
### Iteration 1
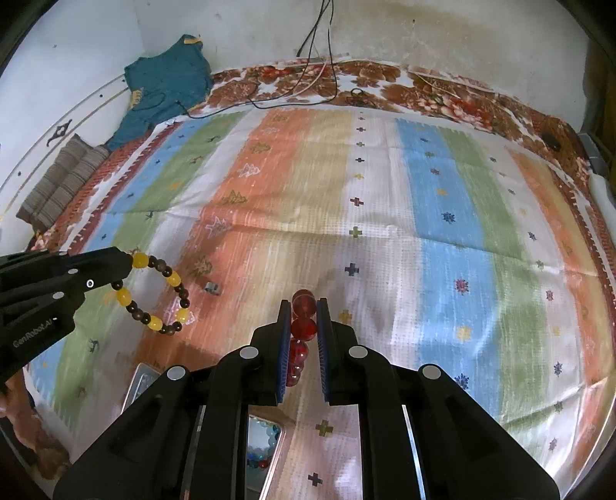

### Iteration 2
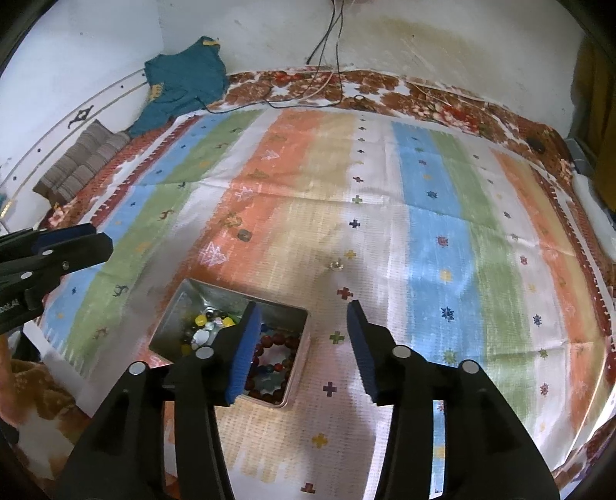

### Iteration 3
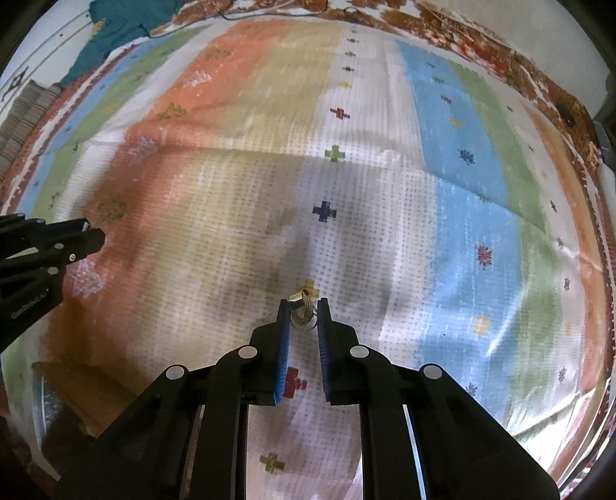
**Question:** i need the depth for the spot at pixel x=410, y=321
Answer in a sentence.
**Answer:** The distance from the camera to the spot at pixel x=410, y=321 is 14.3 cm.

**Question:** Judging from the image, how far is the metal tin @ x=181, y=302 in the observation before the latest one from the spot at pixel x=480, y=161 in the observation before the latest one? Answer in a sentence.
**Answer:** Going straight from the metal tin @ x=181, y=302 in the observation before the latest one to the spot at pixel x=480, y=161 in the observation before the latest one covers 72.0 cm.

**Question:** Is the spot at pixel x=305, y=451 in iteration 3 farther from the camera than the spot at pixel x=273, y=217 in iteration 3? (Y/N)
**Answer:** N.

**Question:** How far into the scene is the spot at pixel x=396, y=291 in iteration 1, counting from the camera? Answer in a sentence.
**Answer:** In camera coordinates, the spot at pixel x=396, y=291 in iteration 1 has a depth of 24.6 cm.

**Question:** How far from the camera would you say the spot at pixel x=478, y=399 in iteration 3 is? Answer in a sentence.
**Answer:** Looking through the camera, the spot at pixel x=478, y=399 in iteration 3 is about 12.4 cm away.

